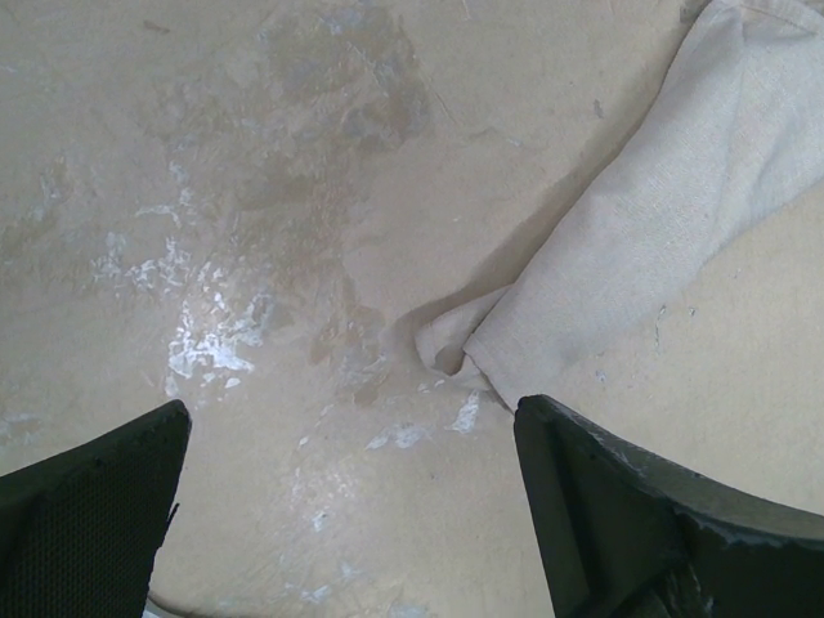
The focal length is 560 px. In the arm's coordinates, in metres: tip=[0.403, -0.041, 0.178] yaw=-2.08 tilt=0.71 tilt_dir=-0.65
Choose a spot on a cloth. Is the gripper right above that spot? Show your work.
Cloth: at (757, 121)
Where the gripper would land: (337, 320)
Gap right in the picture ≈ 0.219 m
Gap up in the picture ≈ 0.108 m
Picture right, in the arm's axes = (cos(yaw), sin(yaw)) = (cos(-2.08), sin(-2.08)) = (-0.487, -0.873)
Picture up, in the arm's axes = (-sin(yaw), cos(yaw)) = (0.873, -0.487)
Move = gap right × picture right + gap up × picture up = 0.219 × (-0.487, -0.873) + 0.108 × (0.873, -0.487) = (-0.012, -0.244) m
New position = tip + move = (0.403, -0.041) + (-0.012, -0.244) = (0.391, -0.285) m
Length of the move = √((-0.012)² + (-0.244)²) = 0.244 m
Lined up (within 0.02 m)? 0.244 ≥ 0.02, so no
